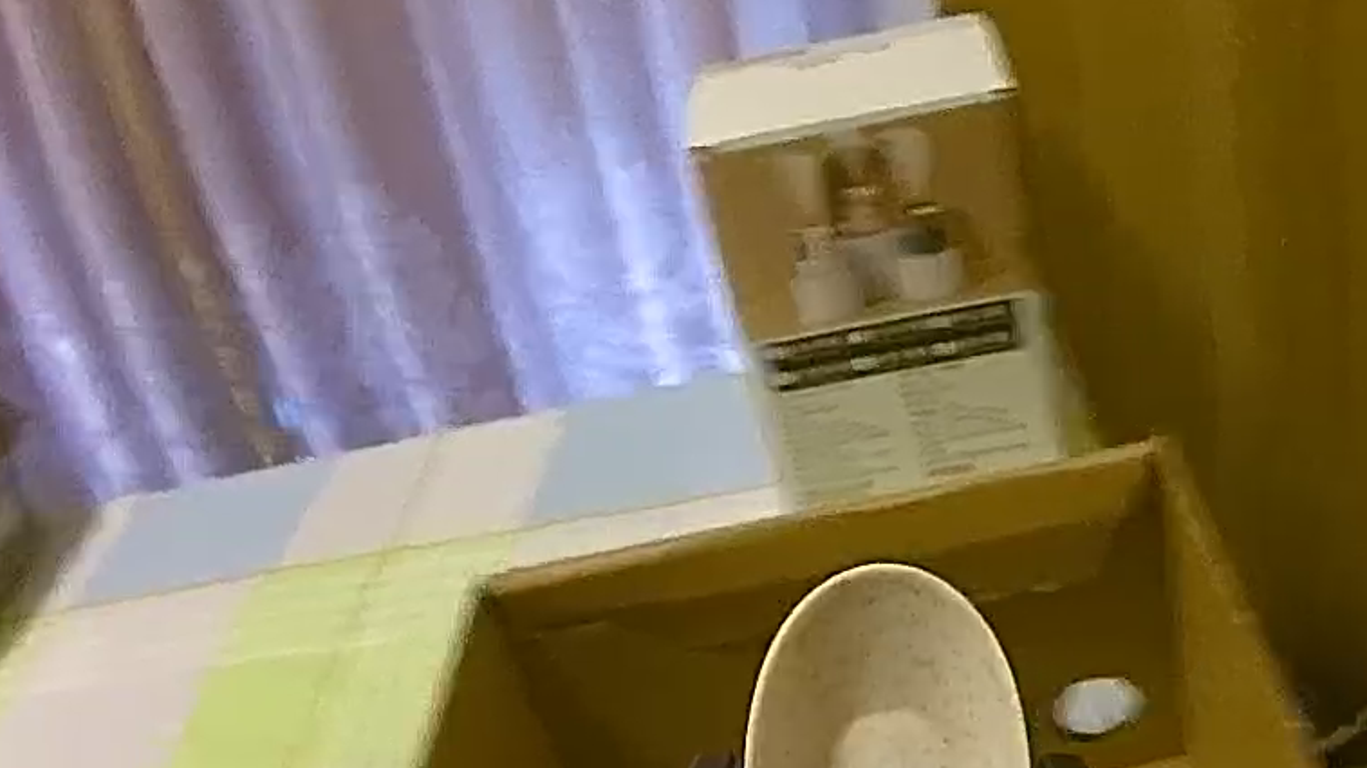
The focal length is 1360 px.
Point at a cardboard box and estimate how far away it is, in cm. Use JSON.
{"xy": [858, 170], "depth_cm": 53.2}
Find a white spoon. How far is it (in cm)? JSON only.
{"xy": [889, 765], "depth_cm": 15.1}
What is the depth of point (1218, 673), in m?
0.36
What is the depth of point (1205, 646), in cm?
37.5
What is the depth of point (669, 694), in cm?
41.7
